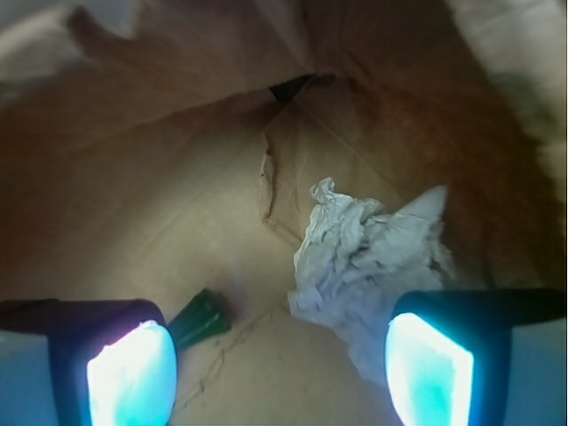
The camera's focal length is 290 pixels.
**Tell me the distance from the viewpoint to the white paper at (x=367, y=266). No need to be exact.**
9 cm.

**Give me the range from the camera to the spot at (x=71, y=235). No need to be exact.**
12 cm.

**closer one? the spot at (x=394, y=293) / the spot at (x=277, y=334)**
The spot at (x=394, y=293).

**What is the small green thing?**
It is a small, ridged, tapered green object, partly hidden by the gripper.

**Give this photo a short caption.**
Gripper reaching into a brown paper bag

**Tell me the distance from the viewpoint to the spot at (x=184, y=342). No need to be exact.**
12 cm.

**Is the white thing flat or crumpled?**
It is crumpled up.

